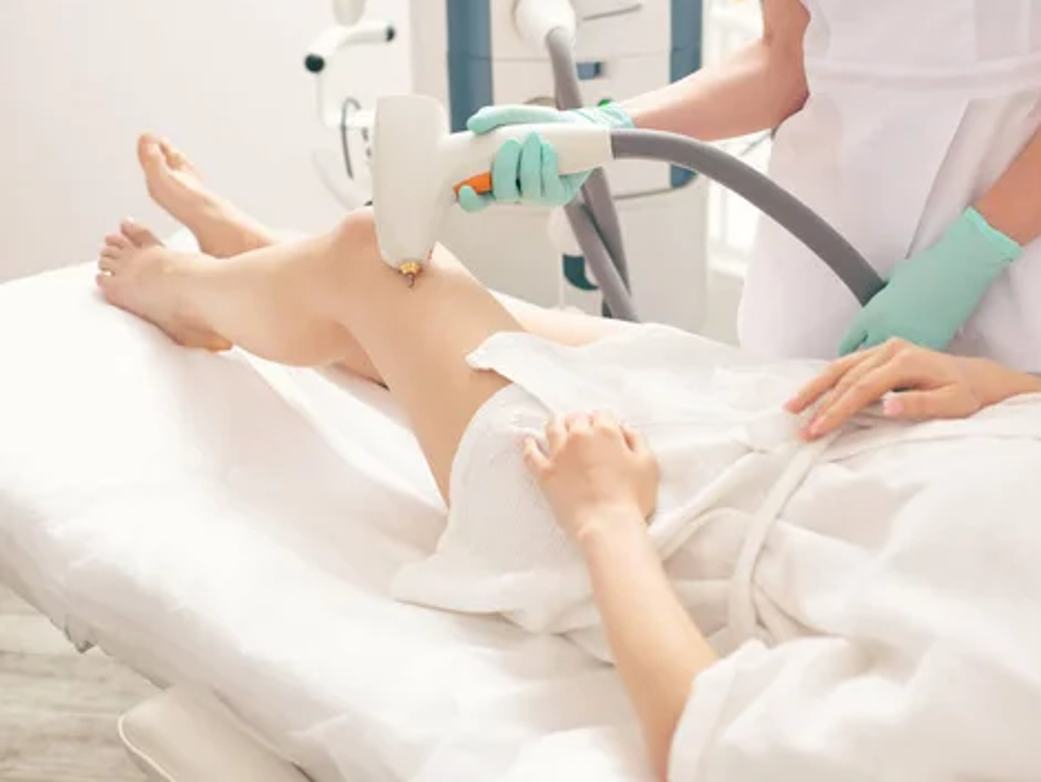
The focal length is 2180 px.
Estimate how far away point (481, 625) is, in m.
2.414
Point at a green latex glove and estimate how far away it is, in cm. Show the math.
Location: (935, 289)
Opposite edges: (840, 353), (1004, 235)
Size in the image = √((1004 - 840)² + (353 - 235)²) = 202 px
True size ≈ 23.0 cm
Depth = focal length · true size / size in the image = 2180 · 23.0 / 202 = 248.2 cm
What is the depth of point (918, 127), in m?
2.529
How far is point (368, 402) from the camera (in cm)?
284.3
